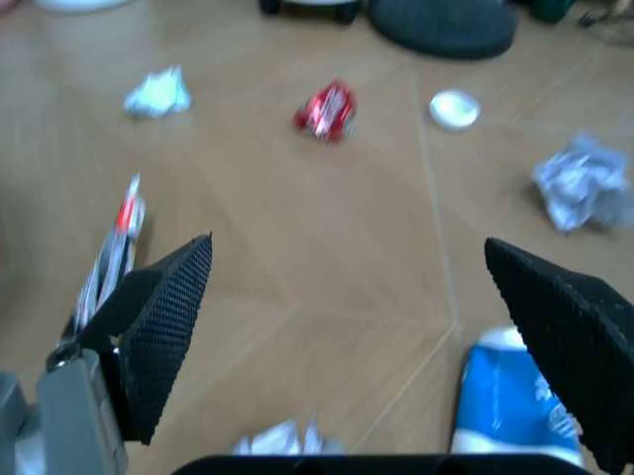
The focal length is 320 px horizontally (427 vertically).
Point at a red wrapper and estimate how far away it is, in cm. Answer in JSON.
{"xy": [328, 108], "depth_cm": 59.2}
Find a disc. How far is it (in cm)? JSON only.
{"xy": [453, 108], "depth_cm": 65.3}
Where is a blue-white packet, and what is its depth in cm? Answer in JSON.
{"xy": [510, 402], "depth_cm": 31.3}
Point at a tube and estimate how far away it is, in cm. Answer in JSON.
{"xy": [114, 258], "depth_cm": 39.3}
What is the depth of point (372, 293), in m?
0.429
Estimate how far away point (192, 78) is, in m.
0.742
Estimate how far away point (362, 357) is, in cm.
38.0
